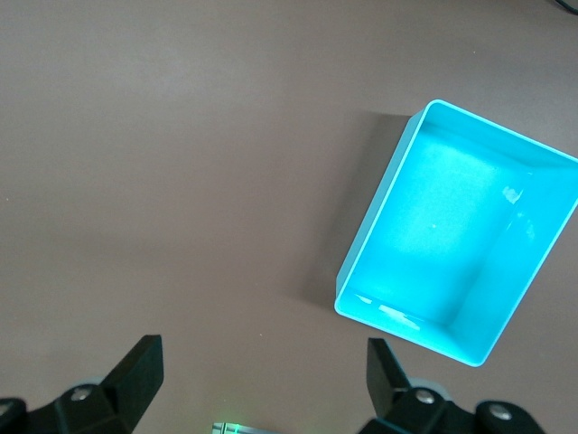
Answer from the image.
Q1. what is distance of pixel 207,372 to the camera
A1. 64.4 centimetres.

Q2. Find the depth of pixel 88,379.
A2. 65.6 centimetres.

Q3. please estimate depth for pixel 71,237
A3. 60.4 centimetres.

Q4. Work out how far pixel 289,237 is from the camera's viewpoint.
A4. 59.0 centimetres.

